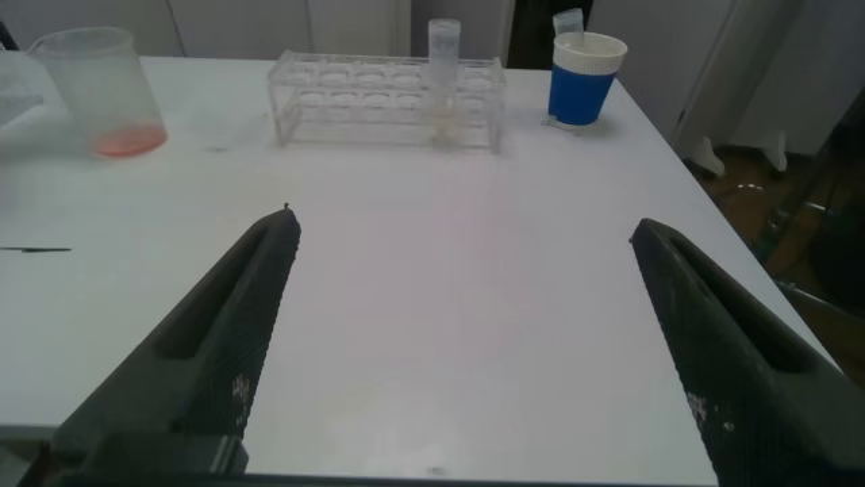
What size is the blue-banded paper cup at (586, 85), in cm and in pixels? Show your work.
Physical size ≈ 10.3 cm
Opposite edges: (583, 125), (591, 33)
Apparent size = √((591 − 583)² + (125 − 33)²) = 92 px
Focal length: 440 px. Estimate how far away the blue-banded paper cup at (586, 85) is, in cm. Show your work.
Depth = focal length × physical size / apparent size = 440 × 10.3 / 92 = 49.3 cm
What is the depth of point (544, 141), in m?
0.494
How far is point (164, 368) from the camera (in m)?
0.069
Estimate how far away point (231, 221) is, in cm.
37.8
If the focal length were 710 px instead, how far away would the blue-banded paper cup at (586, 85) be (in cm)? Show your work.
Depth = focal length × physical size / apparent size = 710 × 10.3 / 92 = 79.5 cm
